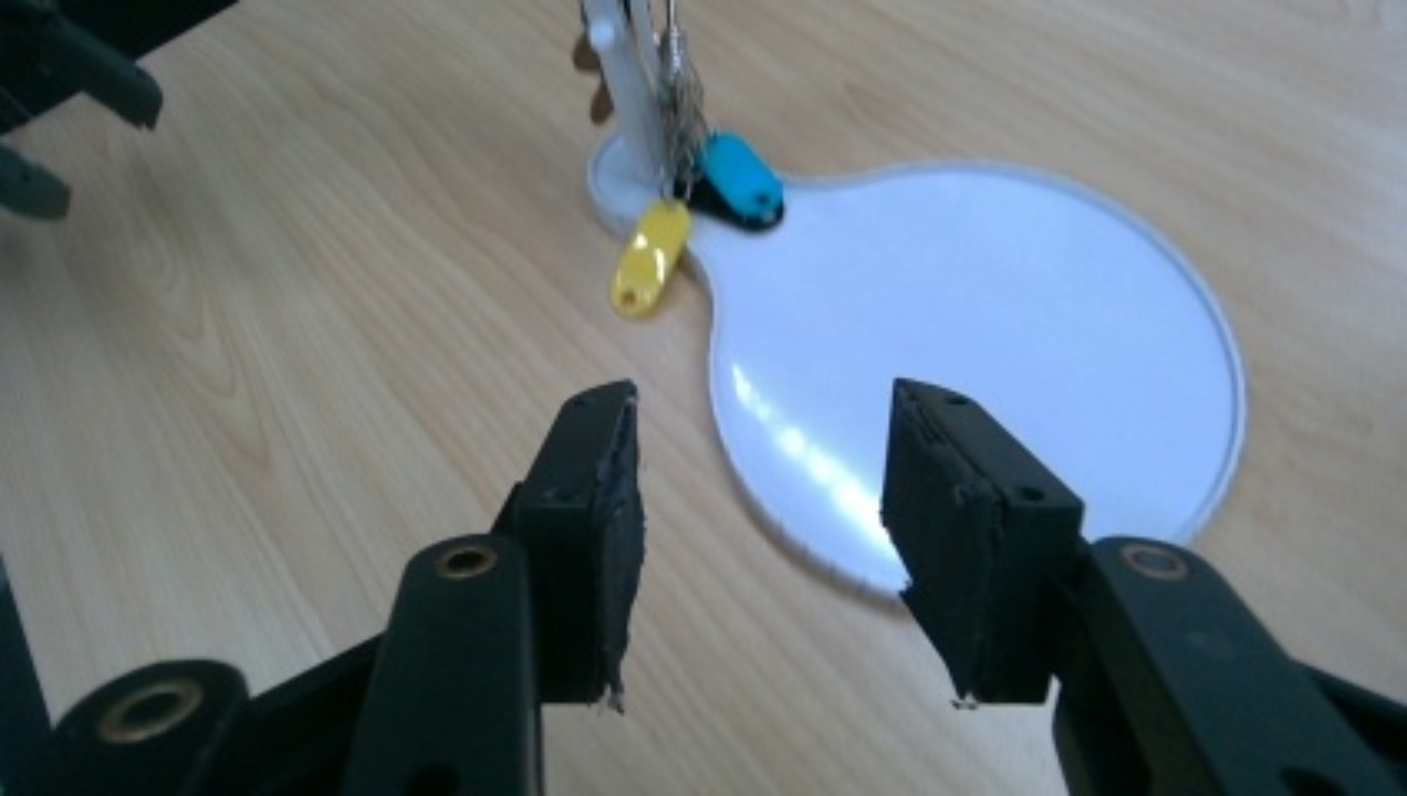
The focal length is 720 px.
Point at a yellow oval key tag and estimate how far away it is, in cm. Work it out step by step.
Location: (645, 263)
Edges: (620, 314), (682, 200)
Span in pixels = √((682 - 620)² + (314 - 200)²) = 130 px
True span ≈ 5.2 cm
Depth = focal length × true span / span in pixels = 720 × 5.2 / 130 = 28.8 cm
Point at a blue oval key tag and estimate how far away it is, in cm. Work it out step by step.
Location: (741, 184)
Edges: (721, 197), (761, 163)
Span in pixels = √((761 - 721)² + (197 - 163)²) = 52 px
True span ≈ 2.1 cm
Depth = focal length × true span / span in pixels = 720 × 2.1 / 52 = 29.1 cm
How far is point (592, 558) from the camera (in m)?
0.073
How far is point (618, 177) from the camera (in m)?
0.300
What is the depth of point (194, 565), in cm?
26.1
